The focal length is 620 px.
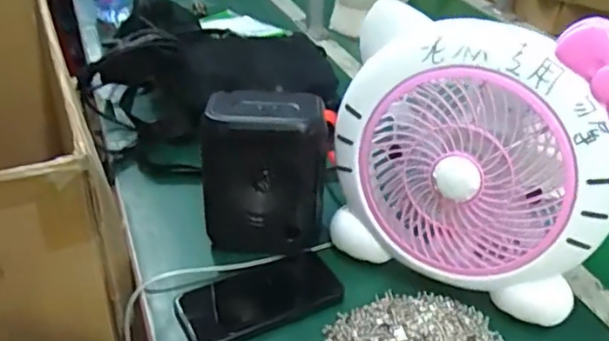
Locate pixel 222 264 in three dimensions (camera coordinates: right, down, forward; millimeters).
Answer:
(-79, 91, 601)

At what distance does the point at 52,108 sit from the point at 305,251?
47.7cm

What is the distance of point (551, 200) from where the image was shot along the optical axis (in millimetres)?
501

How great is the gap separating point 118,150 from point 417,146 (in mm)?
385

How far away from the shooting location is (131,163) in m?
0.725

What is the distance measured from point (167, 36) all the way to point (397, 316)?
431mm

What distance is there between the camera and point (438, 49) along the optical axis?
19.92 inches

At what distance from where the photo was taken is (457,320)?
21.46 inches

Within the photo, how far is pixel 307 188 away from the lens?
59.6 cm

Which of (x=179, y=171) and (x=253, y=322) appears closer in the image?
(x=253, y=322)

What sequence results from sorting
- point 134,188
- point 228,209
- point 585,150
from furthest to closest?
point 134,188, point 228,209, point 585,150

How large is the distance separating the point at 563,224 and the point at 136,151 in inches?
18.98

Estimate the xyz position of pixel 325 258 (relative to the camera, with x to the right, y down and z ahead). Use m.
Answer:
(0.021, 0.090, 0.627)

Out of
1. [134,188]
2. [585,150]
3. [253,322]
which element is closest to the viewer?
[585,150]

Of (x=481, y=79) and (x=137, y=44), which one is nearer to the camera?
(x=481, y=79)

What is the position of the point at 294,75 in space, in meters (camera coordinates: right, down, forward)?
(-0.012, -0.122, 0.796)

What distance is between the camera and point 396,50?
0.534 metres

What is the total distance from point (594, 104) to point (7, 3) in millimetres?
692

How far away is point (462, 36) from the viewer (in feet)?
1.632

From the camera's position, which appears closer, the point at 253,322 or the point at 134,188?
the point at 253,322

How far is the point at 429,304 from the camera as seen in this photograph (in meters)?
0.561

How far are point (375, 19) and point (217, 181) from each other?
20.7cm

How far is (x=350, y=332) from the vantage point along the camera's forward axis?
1.742 feet
